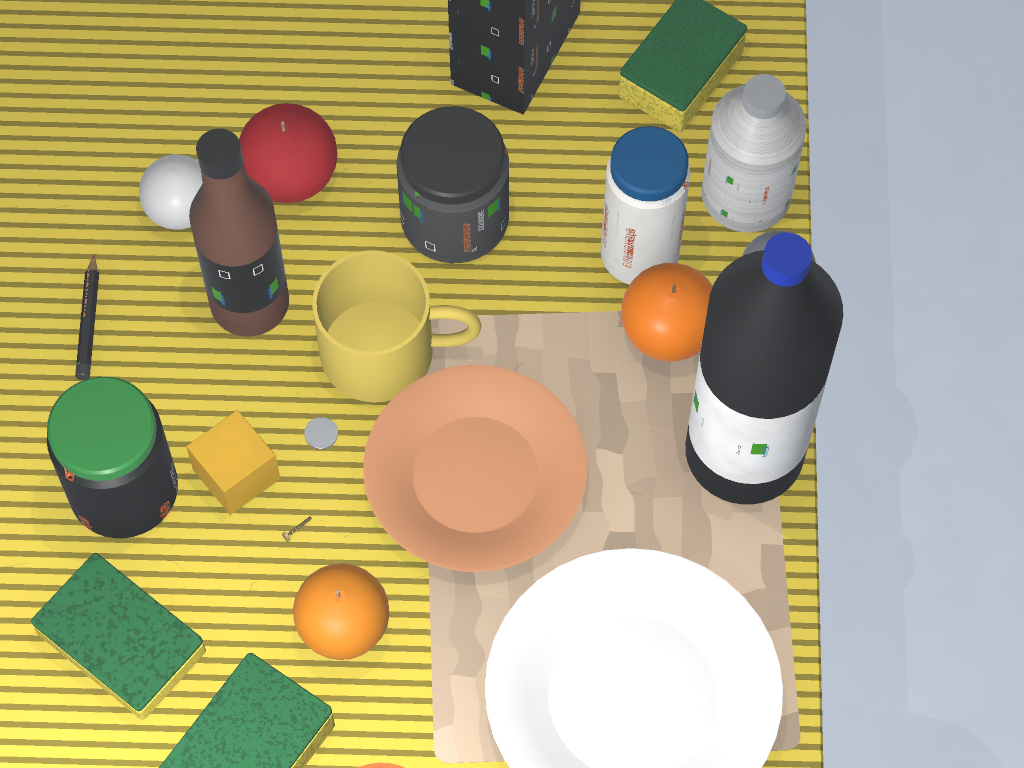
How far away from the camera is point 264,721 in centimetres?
174.9

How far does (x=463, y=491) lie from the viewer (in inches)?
73.05

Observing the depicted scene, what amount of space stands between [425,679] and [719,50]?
0.544 metres

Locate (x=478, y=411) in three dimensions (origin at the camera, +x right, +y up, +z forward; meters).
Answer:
(-0.025, -0.020, 1.880)

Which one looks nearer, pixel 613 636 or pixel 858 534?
pixel 613 636

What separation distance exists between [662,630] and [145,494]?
1.237ft

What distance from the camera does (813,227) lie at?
269.9cm

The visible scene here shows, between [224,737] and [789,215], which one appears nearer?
[224,737]

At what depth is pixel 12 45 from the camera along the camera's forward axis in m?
2.017

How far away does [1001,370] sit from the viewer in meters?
2.631

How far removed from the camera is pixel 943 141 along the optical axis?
2.743 metres

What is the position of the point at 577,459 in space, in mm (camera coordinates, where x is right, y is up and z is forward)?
(48, -55, 1852)

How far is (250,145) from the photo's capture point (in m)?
1.910

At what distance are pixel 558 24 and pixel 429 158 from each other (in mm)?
192

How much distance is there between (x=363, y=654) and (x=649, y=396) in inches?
11.35

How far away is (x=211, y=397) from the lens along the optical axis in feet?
6.204
